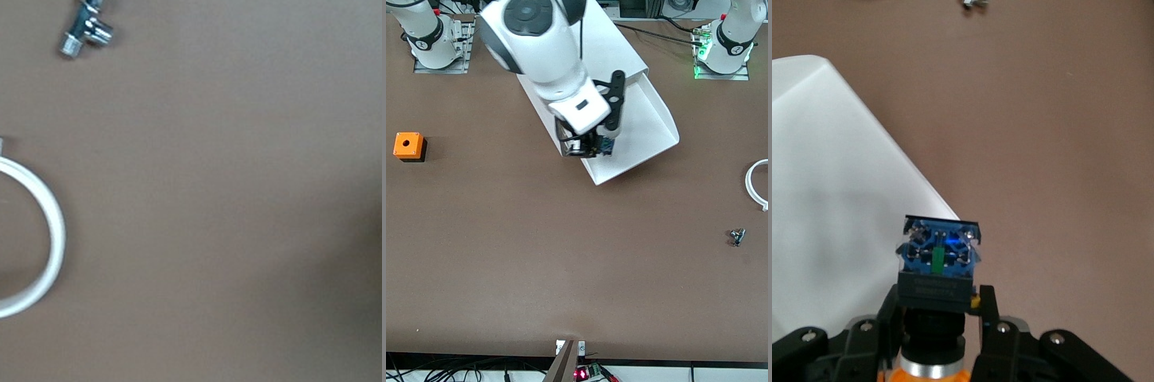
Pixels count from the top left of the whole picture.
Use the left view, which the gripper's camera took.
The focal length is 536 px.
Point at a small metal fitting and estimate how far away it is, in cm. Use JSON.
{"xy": [83, 24], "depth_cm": 45.9}
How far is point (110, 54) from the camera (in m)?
0.477
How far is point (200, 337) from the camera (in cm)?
55.8
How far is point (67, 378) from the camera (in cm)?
56.4
